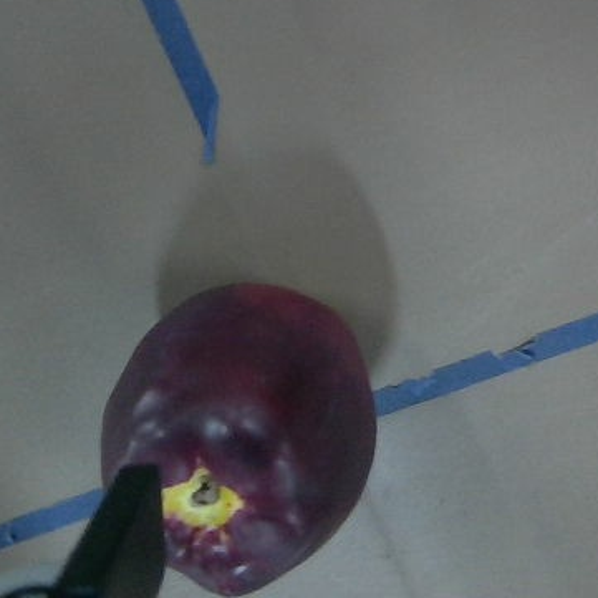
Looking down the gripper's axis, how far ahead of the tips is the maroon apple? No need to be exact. 3 cm.
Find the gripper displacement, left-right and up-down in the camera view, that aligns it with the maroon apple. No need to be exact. 3 cm to the left; 1 cm up.
